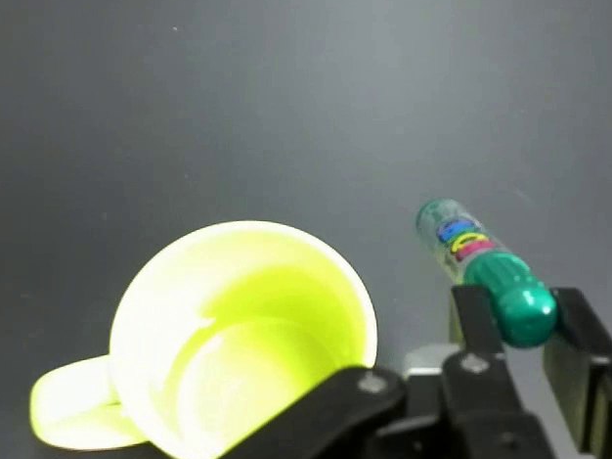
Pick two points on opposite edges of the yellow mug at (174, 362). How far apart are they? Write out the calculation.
Real size ~ 12.1 cm
Edges: (44, 441), (344, 259)
Apparent size = sqrt((344 - 44)**2 + (441 - 259)**2) = 351 px
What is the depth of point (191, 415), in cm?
31.0
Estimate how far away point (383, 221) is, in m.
0.367
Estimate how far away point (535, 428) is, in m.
0.102
